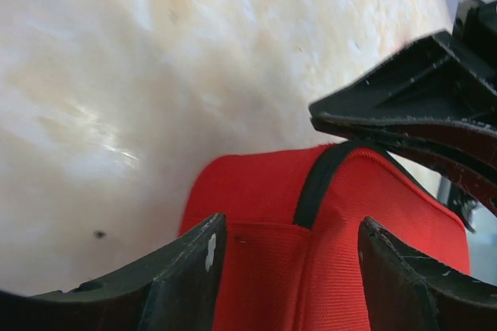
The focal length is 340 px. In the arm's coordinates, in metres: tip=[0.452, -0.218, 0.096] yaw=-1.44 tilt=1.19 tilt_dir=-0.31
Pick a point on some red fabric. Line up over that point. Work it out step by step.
Red fabric: pixel (329, 261)
Spot straight below the gripper: (289, 225)
Gap right in the picture ≈ 0.007 m
Gap up in the picture ≈ -0.015 m
Picture right, in the arm's axes = (cos(yaw), sin(yaw)) = (cos(-1.44), sin(-1.44)) = (0.130, -0.991)
Picture up, in the arm's axes = (-sin(yaw), cos(yaw)) = (0.991, 0.130)
Move = gap right · picture right + gap up · picture up = 0.007 · (0.130, -0.991) + (-0.015) · (0.991, 0.130) = (-0.014, -0.009) m
Goal = tip + move = (0.452, -0.218) + (-0.014, -0.009) = (0.438, -0.227) m
Distance to move = √((-0.014)² + (-0.009)²) = 0.017 m
Lined up to begin with (within 0.02 m)? 0.017 < 0.02, so yes
